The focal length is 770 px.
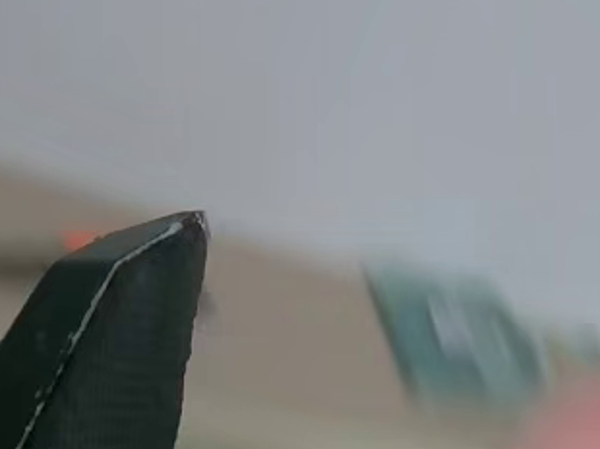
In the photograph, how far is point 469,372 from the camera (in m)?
0.572

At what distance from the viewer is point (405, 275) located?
0.649 metres

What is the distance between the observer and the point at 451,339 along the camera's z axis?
23.33 inches

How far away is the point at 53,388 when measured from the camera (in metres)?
0.064

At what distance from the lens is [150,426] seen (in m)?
0.084

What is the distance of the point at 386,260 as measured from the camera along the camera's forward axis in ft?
2.178

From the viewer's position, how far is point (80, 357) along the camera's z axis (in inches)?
2.68

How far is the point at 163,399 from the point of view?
0.292 ft
